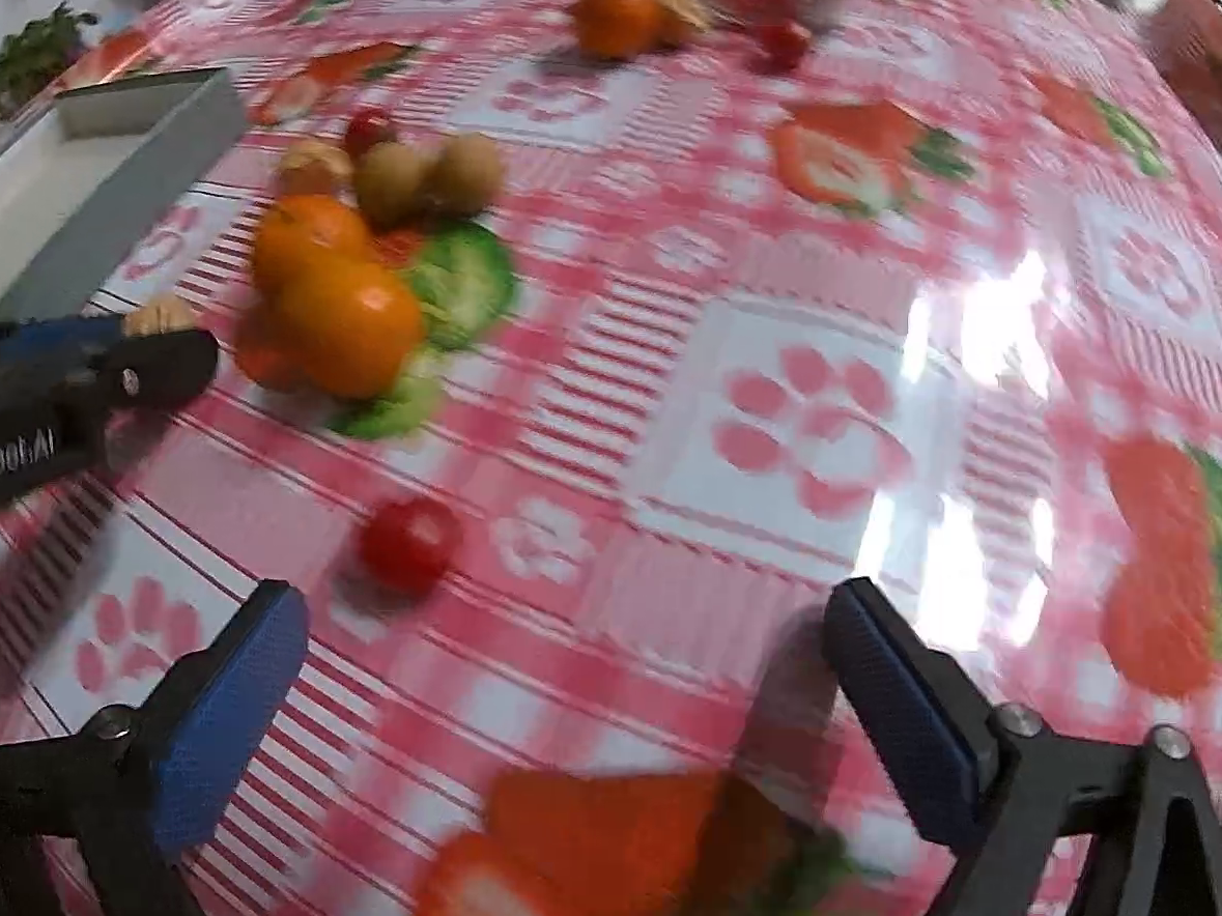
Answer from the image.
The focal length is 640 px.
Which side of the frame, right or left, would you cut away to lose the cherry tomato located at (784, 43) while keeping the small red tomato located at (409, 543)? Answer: right
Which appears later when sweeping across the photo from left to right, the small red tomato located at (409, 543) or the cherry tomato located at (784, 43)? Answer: the cherry tomato
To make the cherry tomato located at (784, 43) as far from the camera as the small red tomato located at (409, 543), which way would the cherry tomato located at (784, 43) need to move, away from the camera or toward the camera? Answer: toward the camera
